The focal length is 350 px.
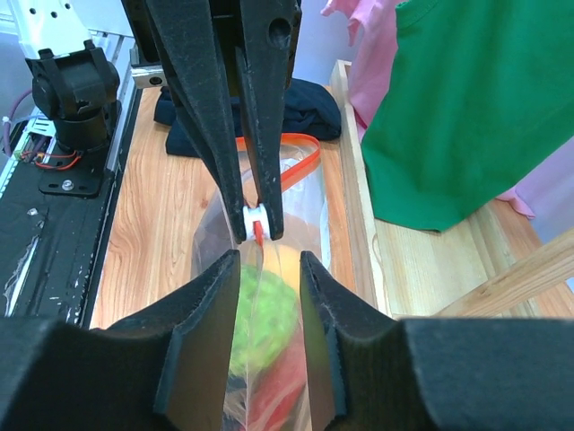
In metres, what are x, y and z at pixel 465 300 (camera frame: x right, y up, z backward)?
(0.207, -0.099, -0.394)

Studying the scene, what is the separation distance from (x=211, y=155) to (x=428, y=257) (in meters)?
0.468

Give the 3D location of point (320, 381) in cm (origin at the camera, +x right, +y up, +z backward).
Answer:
(0.8, -3.5, -7.3)

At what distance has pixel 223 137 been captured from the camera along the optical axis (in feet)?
0.426

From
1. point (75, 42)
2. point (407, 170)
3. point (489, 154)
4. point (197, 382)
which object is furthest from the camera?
point (407, 170)

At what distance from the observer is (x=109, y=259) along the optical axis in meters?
0.415

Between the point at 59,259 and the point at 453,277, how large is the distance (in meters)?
0.526

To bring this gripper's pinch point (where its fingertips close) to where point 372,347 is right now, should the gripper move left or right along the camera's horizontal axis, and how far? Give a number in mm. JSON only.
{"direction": "right", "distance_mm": 17}

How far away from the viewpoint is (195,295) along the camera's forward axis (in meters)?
0.094

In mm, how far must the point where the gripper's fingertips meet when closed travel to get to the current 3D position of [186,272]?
306

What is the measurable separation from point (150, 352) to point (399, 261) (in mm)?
501

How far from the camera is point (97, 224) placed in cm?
43.7

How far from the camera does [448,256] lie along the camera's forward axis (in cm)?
54.0

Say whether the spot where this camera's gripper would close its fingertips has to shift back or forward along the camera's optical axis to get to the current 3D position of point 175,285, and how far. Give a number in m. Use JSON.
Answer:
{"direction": "forward", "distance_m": 0.266}

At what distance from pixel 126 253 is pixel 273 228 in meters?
0.338

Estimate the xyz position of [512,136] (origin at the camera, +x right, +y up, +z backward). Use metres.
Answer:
(0.308, 0.103, -0.466)

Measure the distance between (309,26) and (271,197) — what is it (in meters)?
0.671

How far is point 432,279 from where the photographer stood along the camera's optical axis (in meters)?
0.506

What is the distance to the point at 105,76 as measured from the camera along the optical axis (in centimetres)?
41.0

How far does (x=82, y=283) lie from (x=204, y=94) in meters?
0.357

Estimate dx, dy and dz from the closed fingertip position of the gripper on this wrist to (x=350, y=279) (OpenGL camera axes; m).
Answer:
(0.097, -0.071, -0.330)

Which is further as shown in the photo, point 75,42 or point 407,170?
point 407,170

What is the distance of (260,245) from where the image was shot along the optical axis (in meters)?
0.154

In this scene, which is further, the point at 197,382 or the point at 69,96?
the point at 69,96

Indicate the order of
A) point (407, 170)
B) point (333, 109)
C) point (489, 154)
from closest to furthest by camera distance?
point (489, 154)
point (407, 170)
point (333, 109)

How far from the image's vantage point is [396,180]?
572 millimetres

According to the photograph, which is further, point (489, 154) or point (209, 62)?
point (489, 154)
